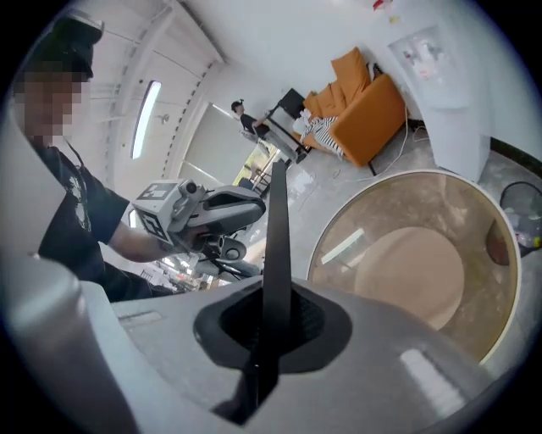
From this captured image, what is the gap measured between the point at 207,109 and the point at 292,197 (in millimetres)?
3033

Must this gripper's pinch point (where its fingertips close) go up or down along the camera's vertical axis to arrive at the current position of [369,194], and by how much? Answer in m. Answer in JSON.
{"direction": "up", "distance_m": 0.127}

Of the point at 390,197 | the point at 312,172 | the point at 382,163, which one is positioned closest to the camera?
the point at 390,197

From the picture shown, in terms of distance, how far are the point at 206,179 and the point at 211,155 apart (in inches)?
29.15

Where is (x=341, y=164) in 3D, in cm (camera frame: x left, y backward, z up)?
(-76.4, -134.9, 57.6)

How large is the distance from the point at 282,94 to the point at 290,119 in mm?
615

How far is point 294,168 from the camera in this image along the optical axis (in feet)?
8.55

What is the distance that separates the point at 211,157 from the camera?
3107 millimetres

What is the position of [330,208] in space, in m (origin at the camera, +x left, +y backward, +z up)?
(-0.542, -1.218, 0.055)

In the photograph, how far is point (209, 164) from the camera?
127.12 inches

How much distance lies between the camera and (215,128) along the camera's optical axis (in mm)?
2694

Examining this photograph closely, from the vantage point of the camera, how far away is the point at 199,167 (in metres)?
3.25

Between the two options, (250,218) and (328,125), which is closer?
(250,218)

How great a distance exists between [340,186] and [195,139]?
361.8 centimetres

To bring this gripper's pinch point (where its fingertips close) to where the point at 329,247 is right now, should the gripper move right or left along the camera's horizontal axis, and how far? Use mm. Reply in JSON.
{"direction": "right", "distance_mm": 226}

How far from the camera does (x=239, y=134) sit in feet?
9.26

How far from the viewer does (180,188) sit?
167mm

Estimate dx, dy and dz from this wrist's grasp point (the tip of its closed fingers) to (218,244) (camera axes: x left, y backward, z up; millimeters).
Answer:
(92, -101, 1)

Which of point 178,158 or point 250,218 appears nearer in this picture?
point 250,218

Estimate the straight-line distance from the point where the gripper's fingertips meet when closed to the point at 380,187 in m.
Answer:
0.49

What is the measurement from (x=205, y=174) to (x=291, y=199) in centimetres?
281.8

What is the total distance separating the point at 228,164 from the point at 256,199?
3.58 meters

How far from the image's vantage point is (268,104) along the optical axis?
229.8cm

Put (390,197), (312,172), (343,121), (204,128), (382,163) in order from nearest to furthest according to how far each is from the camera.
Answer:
(390,197)
(343,121)
(382,163)
(312,172)
(204,128)

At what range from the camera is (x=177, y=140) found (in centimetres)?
255.5

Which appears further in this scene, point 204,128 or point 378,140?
point 204,128

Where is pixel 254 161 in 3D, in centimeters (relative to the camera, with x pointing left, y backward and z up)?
(56.2, -322.0, 139.4)
